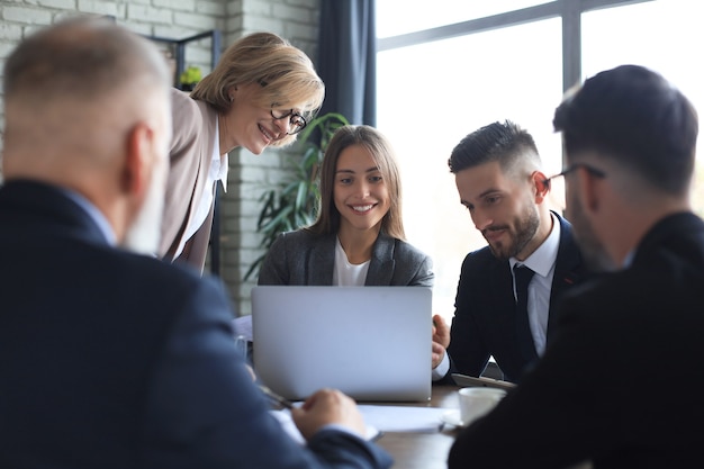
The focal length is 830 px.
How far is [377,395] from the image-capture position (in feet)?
6.36

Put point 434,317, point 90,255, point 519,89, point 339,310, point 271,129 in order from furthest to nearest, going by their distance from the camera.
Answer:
point 519,89 > point 271,129 > point 434,317 > point 339,310 > point 90,255

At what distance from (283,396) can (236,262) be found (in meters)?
2.91

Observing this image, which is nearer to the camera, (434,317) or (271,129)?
(434,317)

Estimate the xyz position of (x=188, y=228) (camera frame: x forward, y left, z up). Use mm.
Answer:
(2561, 505, 17)

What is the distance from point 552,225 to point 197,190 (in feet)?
3.50

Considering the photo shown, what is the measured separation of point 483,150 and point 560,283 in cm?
44

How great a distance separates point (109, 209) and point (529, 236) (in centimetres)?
153

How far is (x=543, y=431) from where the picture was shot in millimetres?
1050

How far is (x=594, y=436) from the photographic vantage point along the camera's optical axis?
1023 millimetres

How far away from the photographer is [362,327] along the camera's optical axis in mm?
1908

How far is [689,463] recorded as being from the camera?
1000 millimetres

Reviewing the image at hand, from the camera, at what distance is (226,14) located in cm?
498

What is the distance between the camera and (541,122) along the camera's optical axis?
405 cm

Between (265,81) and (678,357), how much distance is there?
6.14 ft

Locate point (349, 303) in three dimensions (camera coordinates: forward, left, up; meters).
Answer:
(1.91, 0.01, -0.16)

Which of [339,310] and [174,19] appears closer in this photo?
[339,310]

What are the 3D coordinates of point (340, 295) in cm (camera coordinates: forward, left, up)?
(191, 3, -14)

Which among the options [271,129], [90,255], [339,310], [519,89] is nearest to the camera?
[90,255]

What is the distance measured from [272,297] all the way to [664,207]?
3.41ft

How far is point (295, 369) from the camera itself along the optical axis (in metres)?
1.94

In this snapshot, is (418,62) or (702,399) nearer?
(702,399)

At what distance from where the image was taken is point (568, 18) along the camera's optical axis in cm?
394
